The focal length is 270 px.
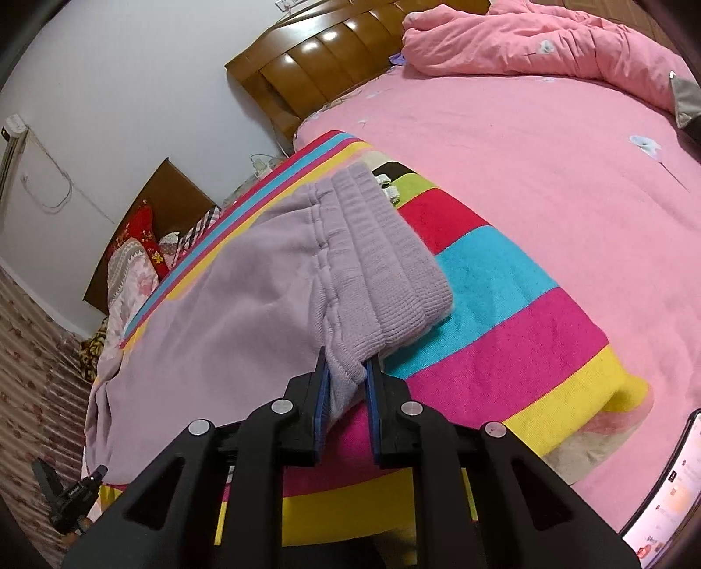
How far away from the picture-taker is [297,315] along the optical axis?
15.5 cm

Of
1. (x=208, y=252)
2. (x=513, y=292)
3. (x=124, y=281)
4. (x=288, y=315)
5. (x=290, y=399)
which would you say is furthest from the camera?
(x=124, y=281)

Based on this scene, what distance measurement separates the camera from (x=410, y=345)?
0.456ft

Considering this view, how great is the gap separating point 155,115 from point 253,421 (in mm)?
1796

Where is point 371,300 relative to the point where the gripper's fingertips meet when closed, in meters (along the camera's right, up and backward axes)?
(0.009, 0.031, -0.004)

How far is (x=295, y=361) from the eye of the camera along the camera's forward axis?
0.146 metres

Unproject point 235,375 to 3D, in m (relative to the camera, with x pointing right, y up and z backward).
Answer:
(-0.084, -0.061, -0.175)

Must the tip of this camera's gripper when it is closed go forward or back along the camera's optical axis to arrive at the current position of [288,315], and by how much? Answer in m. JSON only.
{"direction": "forward", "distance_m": 0.032}

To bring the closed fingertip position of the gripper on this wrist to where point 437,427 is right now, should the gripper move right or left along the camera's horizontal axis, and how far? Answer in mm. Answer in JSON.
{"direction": "right", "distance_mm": 23}

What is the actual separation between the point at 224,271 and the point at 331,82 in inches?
53.01

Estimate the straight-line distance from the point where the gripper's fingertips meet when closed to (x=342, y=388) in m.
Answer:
0.026

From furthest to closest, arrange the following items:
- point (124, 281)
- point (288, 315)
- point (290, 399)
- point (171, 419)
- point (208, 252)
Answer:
1. point (124, 281)
2. point (208, 252)
3. point (171, 419)
4. point (288, 315)
5. point (290, 399)

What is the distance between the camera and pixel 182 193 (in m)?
1.356

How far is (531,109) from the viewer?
1.083 feet

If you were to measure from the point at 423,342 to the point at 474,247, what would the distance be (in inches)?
2.64

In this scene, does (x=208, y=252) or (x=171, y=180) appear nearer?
(x=208, y=252)

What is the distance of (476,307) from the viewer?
131mm

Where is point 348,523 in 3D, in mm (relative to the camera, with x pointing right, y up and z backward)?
(-2, -114, -96)

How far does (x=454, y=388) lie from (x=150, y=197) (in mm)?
1861

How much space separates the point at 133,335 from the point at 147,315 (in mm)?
84

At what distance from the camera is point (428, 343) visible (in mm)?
134

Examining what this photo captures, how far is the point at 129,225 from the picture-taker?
1227 millimetres

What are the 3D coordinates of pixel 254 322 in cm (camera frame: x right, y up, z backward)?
(-6.8, -2.2, -18.1)

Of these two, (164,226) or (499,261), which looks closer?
(499,261)

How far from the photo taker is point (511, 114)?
1.145 ft

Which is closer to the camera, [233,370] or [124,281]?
[233,370]

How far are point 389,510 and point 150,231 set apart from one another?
1752 millimetres
